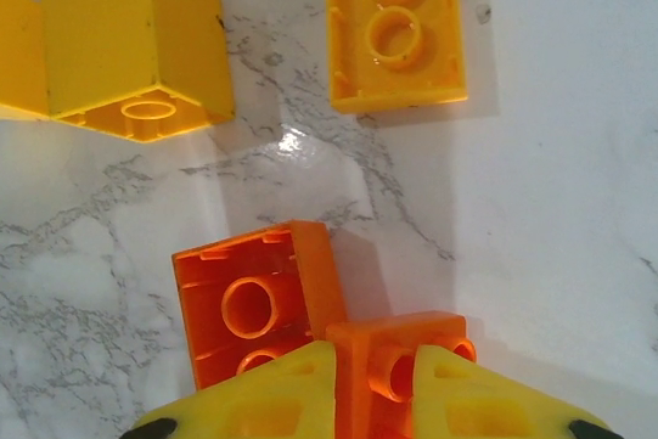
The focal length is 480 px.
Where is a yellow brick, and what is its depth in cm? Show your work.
Position in the image: (135, 41)
Opposite edges: (46, 49), (222, 26)
Size in pixels = sqrt((222 - 46)**2 + (49 - 26)**2) = 177 px
True size ~ 4.3 cm
Distance from the camera = focal length * true size / size in pixels = 480 * 4.3 / 177 = 11.7 cm
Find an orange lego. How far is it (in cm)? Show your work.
Position in the image: (259, 291)
Opposite edges: (184, 322), (337, 279)
Size in pixels = sqrt((337 - 184)**2 + (322 - 279)**2) = 159 px
True size ~ 3.5 cm
Distance from the camera = focal length * true size / size in pixels = 480 * 3.5 / 159 = 10.6 cm
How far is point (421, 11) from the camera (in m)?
0.111
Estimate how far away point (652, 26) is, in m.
0.107
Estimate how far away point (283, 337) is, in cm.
10.7
